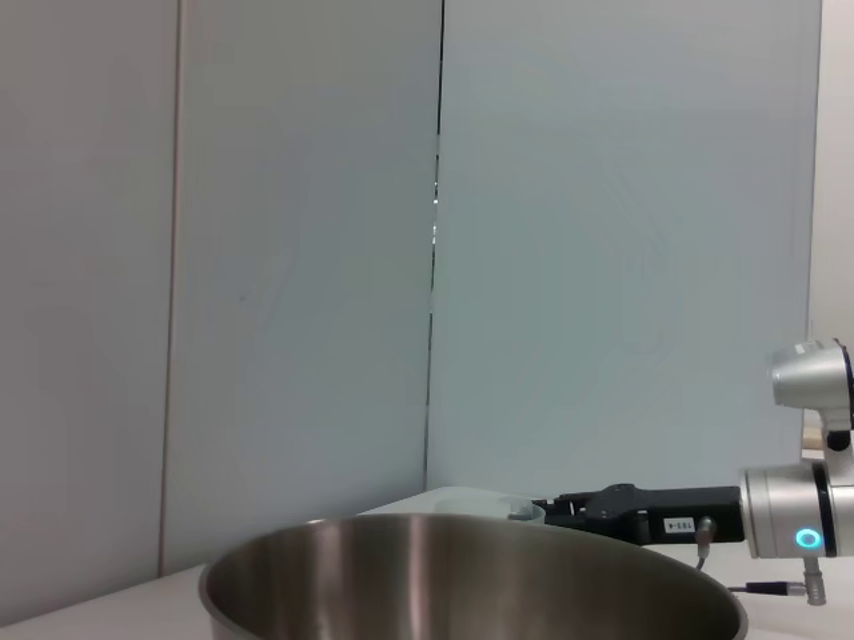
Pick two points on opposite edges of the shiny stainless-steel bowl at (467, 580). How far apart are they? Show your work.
Physical size ≈ 22.0 cm
Opposite edges: (200, 576), (709, 576)
Size in the image = 709 - 200 = 509 px
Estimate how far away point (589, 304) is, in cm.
84.7
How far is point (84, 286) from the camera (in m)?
0.536
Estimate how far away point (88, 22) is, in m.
0.528
